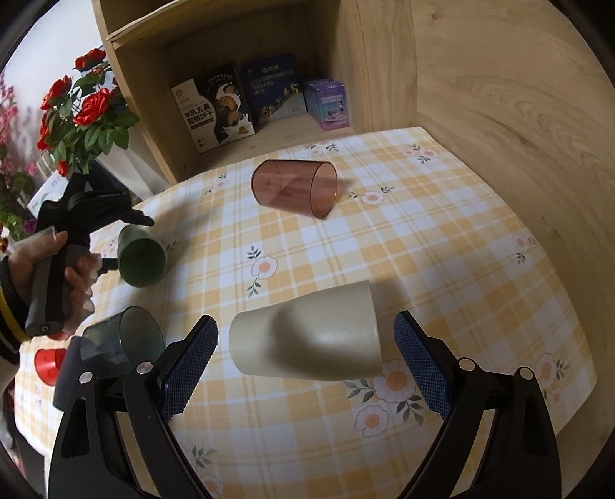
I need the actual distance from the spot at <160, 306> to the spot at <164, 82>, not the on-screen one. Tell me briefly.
52.9 centimeters or so.
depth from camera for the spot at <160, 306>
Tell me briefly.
Approximately 25.4 centimeters.
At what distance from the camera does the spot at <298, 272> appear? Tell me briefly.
Estimated at 24.9 centimeters.
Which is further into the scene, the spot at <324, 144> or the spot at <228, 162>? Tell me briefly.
The spot at <228, 162>, by depth.
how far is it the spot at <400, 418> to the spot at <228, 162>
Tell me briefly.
55.9 centimeters or so.
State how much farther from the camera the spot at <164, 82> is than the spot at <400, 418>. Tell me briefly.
About 24.6 centimeters further away.
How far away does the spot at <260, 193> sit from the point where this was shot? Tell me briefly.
Roughly 29.1 centimeters from the viewpoint.
